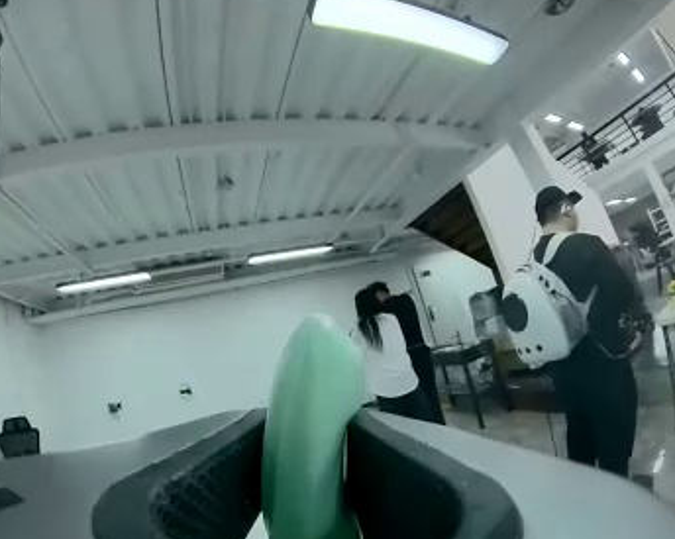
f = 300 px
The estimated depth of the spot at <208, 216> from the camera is 2.9 meters.
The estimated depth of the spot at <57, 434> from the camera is 2.9 meters.
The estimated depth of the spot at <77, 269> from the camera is 2.6 meters.
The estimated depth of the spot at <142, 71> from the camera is 1.2 meters.
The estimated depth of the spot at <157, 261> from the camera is 3.5 meters.
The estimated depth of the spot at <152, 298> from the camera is 3.8 meters.
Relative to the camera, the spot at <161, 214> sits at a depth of 2.6 meters.
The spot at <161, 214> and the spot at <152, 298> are 1.8 meters apart.
